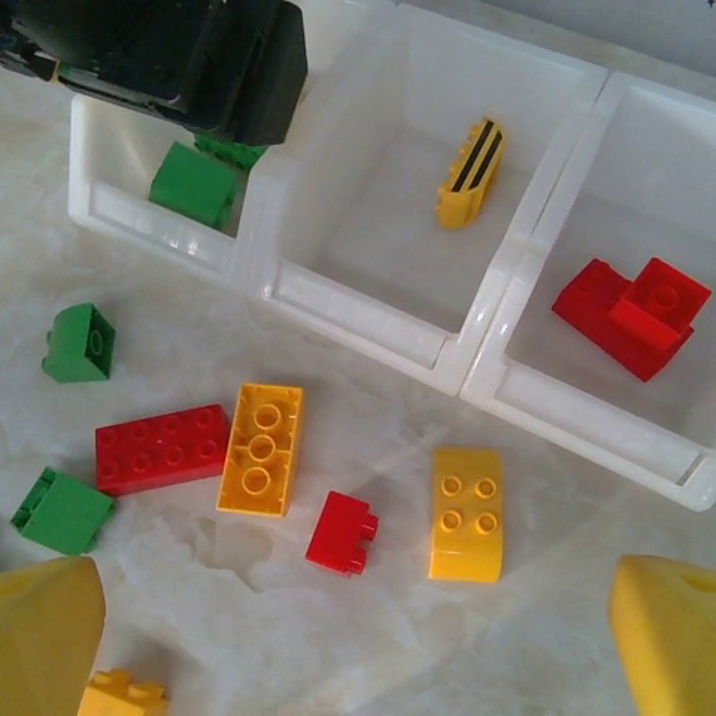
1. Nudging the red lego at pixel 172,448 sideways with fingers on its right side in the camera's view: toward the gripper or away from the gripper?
away from the gripper
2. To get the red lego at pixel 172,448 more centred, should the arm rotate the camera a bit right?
no
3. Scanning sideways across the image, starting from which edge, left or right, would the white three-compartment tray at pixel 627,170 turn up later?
left
